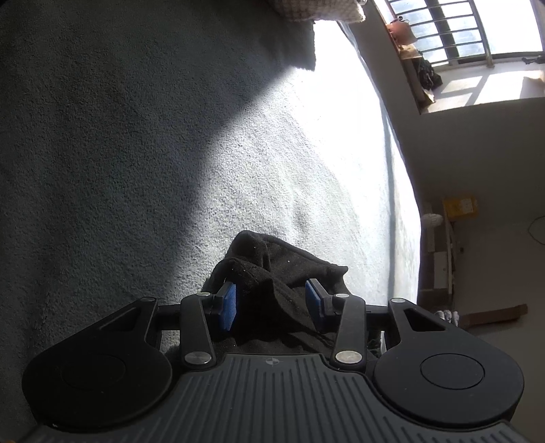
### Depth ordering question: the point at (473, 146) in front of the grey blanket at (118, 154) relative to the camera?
no

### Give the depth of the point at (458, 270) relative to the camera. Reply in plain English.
The camera is 165.7 cm from the point at (458, 270).

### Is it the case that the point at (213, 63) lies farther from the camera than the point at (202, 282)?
yes

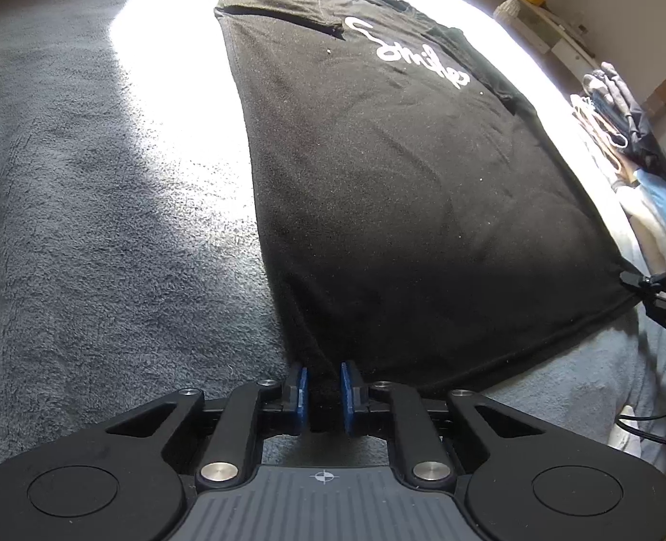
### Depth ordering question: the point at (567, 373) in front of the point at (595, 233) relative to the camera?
yes

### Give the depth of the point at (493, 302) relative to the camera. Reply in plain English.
The camera is 22.2 cm from the point at (493, 302).

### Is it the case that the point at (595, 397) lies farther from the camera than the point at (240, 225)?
yes

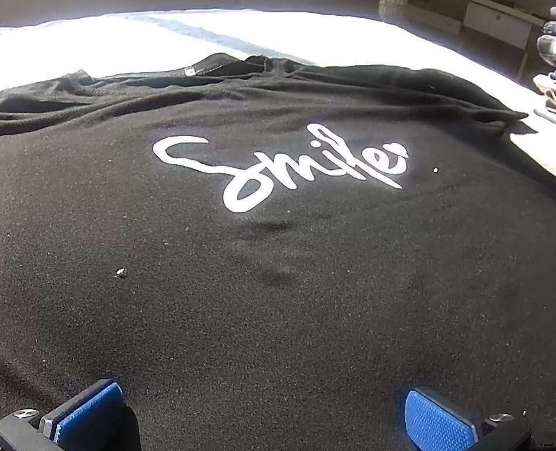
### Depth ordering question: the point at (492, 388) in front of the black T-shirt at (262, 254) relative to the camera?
yes

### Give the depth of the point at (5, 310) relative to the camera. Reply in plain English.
The camera is 14.3 cm from the point at (5, 310).

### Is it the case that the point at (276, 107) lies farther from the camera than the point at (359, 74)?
no

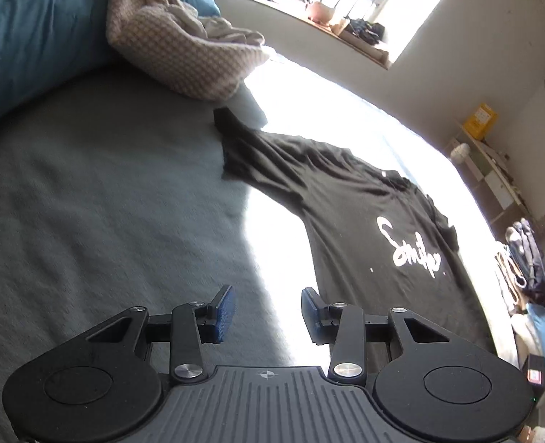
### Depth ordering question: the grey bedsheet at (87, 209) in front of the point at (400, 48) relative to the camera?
yes

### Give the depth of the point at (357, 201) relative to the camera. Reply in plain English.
The camera is 45.5 cm from the point at (357, 201).

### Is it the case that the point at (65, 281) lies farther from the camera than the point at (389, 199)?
no

